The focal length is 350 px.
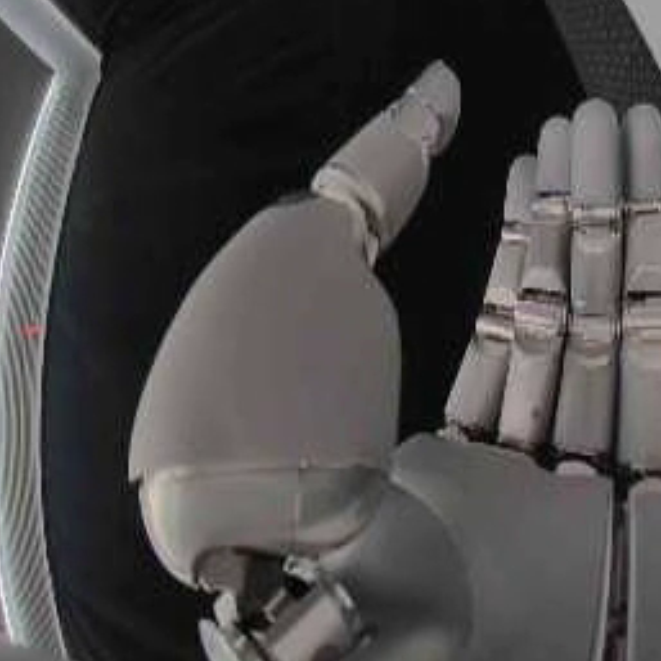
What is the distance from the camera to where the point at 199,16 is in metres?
1.231

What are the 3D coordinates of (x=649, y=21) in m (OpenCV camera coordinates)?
(0.185, -0.143, 0.108)

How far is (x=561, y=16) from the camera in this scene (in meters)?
0.238

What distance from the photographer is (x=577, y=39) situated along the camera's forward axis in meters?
0.224

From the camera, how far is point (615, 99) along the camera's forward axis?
189 mm

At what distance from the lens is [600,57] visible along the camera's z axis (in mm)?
193

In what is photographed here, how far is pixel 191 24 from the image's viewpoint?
4.070ft

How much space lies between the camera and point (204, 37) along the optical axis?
46.48 inches

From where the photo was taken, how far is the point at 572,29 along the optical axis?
0.741ft

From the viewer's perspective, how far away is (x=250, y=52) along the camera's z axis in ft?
3.443
